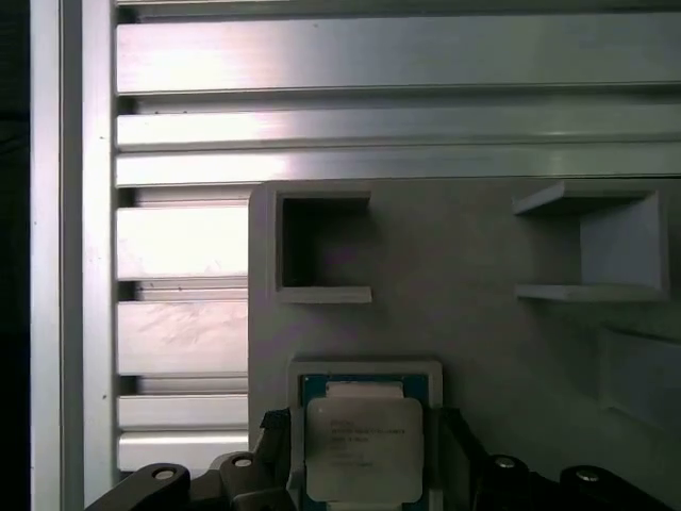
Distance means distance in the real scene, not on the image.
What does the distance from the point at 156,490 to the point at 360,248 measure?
0.355ft

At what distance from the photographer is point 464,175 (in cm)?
17.8

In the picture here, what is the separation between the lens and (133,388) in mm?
179

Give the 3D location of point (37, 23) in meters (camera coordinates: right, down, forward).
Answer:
(-0.130, -0.102, 0.180)

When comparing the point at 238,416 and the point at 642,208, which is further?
the point at 238,416

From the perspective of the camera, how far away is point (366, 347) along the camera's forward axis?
17.0 cm

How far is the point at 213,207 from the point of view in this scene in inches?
7.03

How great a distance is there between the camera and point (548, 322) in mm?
169

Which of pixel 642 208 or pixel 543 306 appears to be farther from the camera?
pixel 543 306

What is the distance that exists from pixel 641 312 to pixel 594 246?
0.123 feet

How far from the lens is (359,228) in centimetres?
17.2

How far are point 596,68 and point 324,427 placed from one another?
18.6cm

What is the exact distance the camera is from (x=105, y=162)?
17.9 centimetres

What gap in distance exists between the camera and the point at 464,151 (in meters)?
0.178

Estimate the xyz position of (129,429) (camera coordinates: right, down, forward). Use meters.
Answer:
(-0.088, 0.072, 0.177)

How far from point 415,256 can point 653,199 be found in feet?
0.265

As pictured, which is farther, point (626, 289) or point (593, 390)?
point (593, 390)

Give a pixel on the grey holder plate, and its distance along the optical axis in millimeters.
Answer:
(468, 246), 171 millimeters
